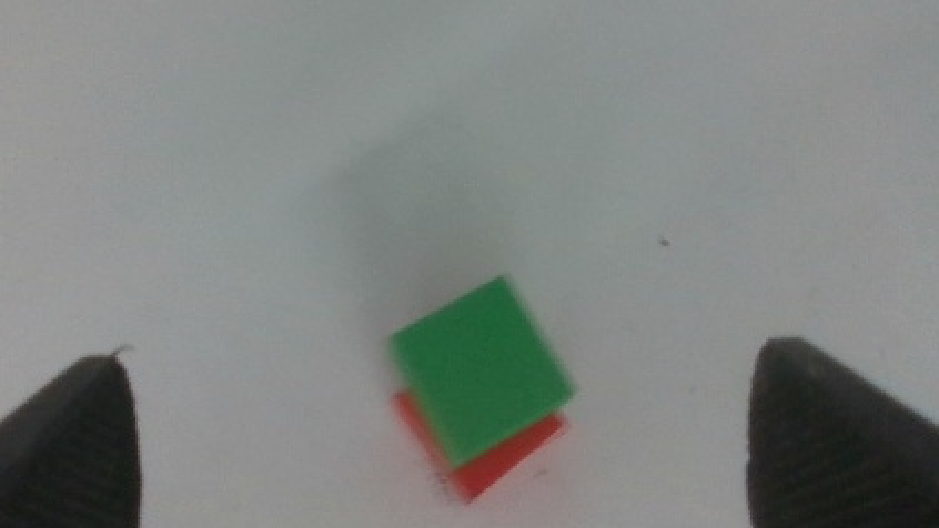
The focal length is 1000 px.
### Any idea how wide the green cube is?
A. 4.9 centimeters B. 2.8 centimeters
A.

